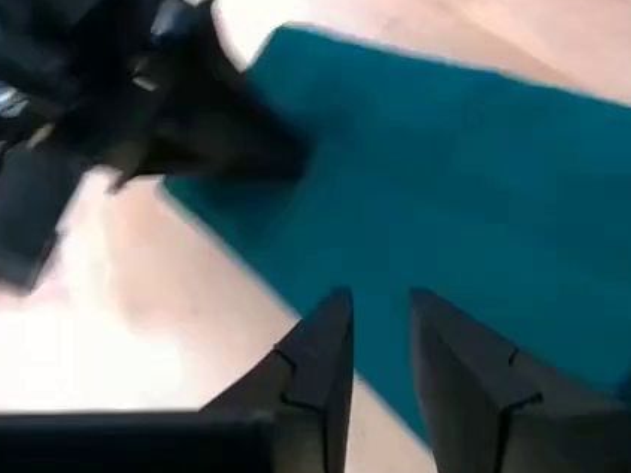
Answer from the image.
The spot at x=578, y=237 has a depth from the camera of 13.9cm.
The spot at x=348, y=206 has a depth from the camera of 19.7cm.
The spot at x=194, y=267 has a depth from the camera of 25.6cm.
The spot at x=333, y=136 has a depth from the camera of 21.4cm.
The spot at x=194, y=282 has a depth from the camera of 25.2cm.
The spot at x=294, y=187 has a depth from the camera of 21.9cm.
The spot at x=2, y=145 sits 49.7cm from the camera.
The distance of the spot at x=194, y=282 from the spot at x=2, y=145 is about 37.0cm.
